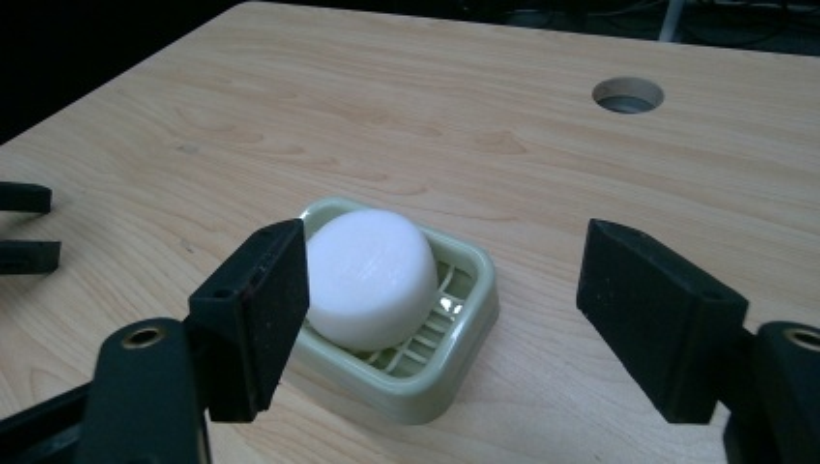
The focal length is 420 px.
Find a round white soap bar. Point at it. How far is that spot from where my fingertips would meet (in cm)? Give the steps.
Where the fingertips would meet: pixel (442, 256), depth: about 11.2 cm
Round white soap bar: pixel (372, 277), depth: about 18.4 cm
Forward = object depth - fingertip depth = 18.4 - 11.2 = 7.2 cm
Right of the fingertips: about -2.5 cm
Down from the fingertips: about 1.3 cm
Total distance = sqrt(forward^2 + right^2 + down^2) = sqrt(7.2^2 + (-2.5)^2 + 1.3^2) = 7.7 cm
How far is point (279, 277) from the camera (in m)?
0.081
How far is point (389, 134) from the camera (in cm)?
33.9
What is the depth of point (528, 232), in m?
0.251
